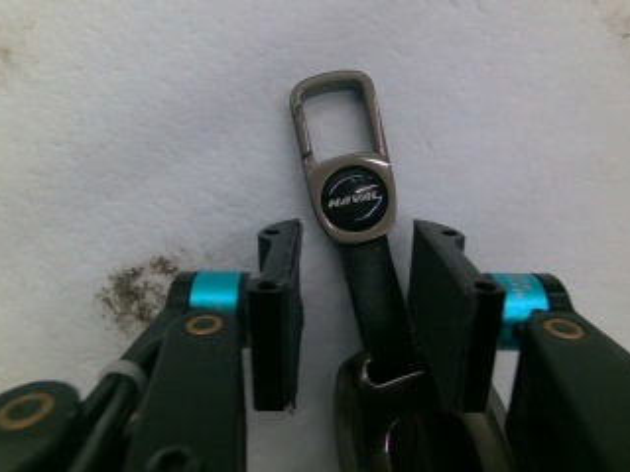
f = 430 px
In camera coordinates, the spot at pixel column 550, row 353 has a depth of 0.061 meters.
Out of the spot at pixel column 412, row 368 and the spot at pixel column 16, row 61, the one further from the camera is the spot at pixel column 16, row 61.
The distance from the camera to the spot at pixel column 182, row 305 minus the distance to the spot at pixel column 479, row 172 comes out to -0.034 meters.
